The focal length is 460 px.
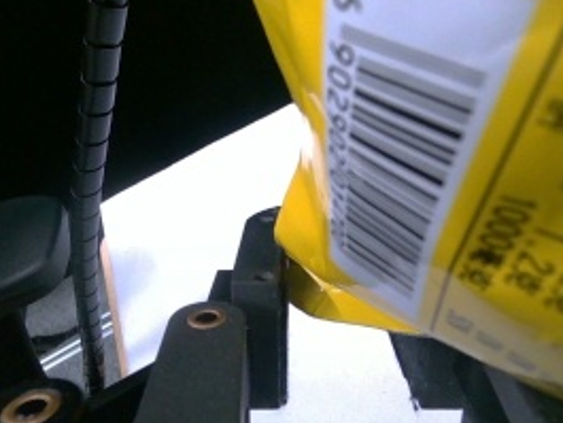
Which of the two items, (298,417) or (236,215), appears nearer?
(298,417)

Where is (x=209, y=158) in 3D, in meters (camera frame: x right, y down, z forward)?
(-0.058, -0.043, 0.377)

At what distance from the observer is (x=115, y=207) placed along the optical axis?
0.372m

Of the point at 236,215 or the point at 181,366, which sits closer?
the point at 181,366

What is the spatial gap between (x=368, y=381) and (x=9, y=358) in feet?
0.719

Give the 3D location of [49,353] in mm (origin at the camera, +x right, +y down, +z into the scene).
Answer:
(-598, 369, 1205)

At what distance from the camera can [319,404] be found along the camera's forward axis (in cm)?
20.5

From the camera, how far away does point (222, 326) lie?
73 millimetres

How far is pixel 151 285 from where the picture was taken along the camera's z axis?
0.297 meters

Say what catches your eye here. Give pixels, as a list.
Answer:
- barcode [402,149]

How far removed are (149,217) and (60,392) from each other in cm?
29.4

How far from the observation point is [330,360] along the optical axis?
0.219 metres

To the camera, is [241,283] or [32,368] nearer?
[241,283]

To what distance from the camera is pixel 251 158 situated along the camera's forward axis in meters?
0.358

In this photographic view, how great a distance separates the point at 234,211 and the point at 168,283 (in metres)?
0.066

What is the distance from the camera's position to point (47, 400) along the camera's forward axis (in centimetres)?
6.2

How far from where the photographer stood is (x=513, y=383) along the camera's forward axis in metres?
0.062

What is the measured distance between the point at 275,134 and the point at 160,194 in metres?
0.101
